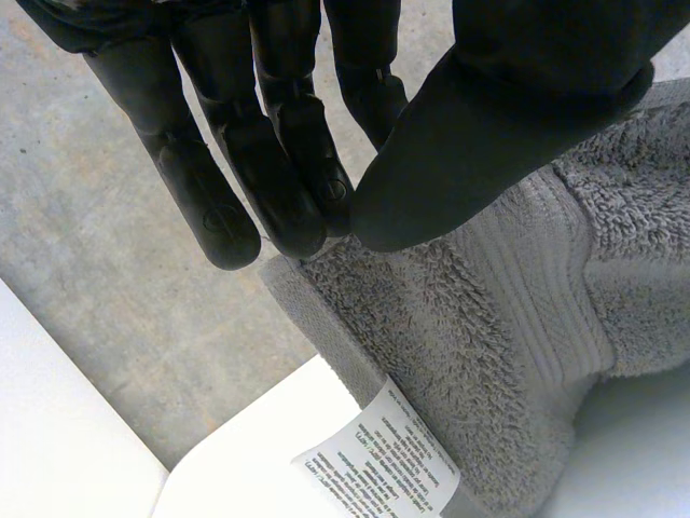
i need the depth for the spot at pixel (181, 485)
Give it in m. 0.533
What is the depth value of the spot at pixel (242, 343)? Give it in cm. 63.3
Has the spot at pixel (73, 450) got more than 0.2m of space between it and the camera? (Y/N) Y
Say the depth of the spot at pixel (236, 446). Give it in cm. 54.3
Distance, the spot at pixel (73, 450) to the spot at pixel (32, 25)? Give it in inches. 21.3
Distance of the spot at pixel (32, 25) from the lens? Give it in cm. 55.4
